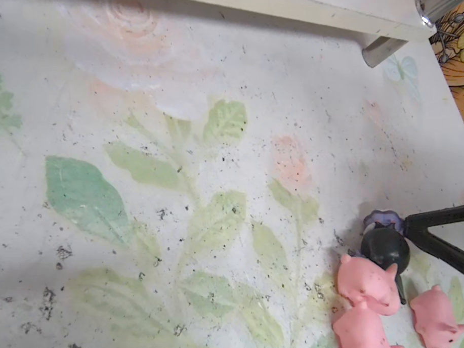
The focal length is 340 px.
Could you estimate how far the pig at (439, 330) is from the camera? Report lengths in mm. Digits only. 275
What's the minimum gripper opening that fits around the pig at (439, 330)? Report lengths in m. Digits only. 0.033
